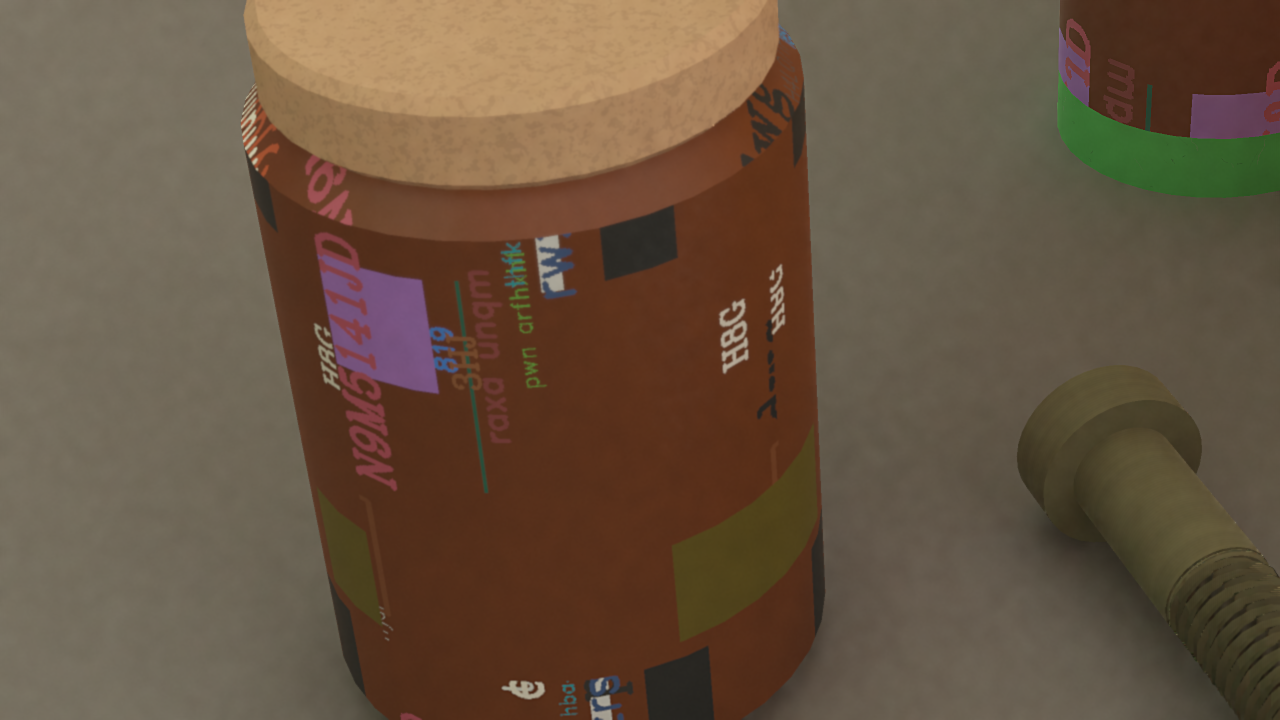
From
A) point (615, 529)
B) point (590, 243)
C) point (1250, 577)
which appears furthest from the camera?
point (1250, 577)

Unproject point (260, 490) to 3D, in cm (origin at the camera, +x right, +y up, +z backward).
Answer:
(-7.4, -2.5, -48.0)

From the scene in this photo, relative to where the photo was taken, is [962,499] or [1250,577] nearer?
[1250,577]

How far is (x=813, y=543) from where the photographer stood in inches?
16.33

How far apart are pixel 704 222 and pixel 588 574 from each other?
0.201 ft

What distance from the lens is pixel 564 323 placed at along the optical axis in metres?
0.352

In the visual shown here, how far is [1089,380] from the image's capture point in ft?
1.437

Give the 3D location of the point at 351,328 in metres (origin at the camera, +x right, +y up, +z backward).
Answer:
(-0.042, 0.005, -0.363)

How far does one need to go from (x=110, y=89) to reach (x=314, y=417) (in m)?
0.259

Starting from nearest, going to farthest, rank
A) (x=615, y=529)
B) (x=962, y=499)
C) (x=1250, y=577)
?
(x=615, y=529) → (x=1250, y=577) → (x=962, y=499)

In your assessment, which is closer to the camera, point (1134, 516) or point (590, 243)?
point (590, 243)

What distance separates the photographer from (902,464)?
0.472m

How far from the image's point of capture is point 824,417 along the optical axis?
48.6cm

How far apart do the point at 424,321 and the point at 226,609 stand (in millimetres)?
119

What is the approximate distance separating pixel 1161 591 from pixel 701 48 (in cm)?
13.1

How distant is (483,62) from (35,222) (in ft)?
0.834

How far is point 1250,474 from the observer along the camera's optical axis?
462 mm

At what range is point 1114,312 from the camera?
0.508m

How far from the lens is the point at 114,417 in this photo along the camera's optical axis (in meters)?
0.504

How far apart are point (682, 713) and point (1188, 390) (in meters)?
0.140

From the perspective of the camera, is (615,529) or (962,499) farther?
(962,499)

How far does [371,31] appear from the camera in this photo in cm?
35.5

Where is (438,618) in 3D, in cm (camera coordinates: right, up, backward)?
(-3.2, -4.1, -39.0)
